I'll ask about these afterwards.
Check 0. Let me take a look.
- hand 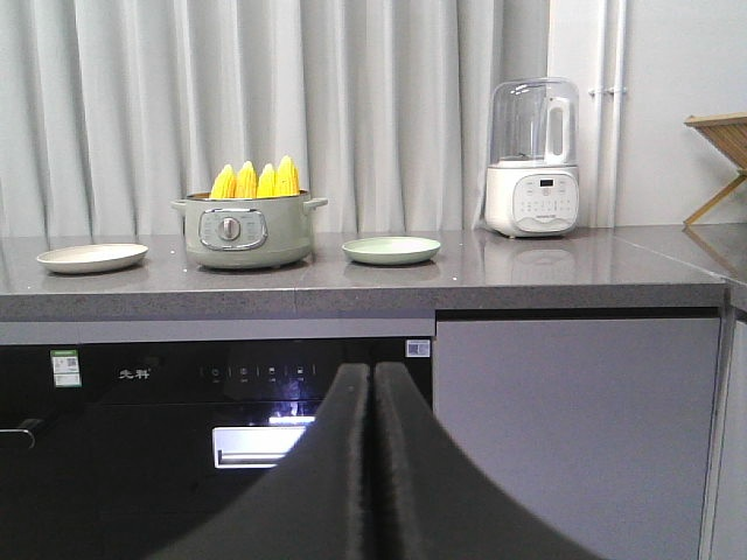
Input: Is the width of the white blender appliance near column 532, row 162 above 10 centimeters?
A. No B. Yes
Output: B.
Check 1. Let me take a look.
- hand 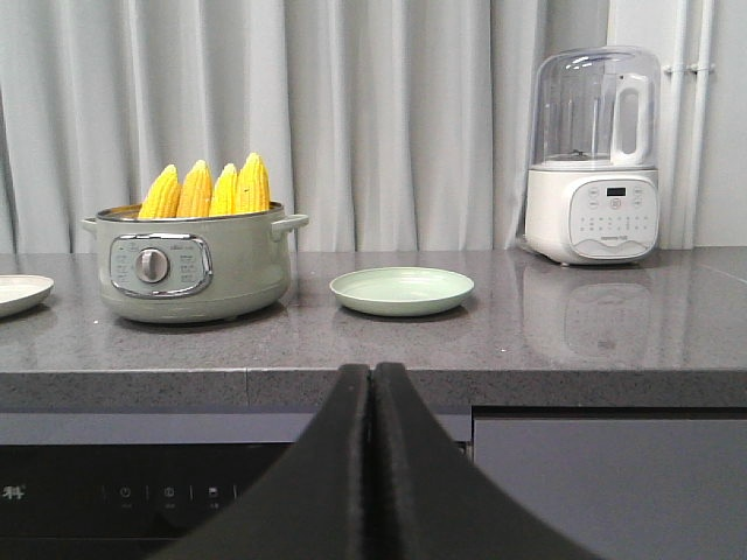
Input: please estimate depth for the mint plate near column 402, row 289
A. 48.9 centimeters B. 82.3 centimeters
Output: B.
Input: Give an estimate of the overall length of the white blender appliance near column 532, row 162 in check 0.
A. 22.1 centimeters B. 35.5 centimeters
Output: B.
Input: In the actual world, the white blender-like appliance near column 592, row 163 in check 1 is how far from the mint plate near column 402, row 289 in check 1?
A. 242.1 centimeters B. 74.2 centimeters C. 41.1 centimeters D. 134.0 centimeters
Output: C.
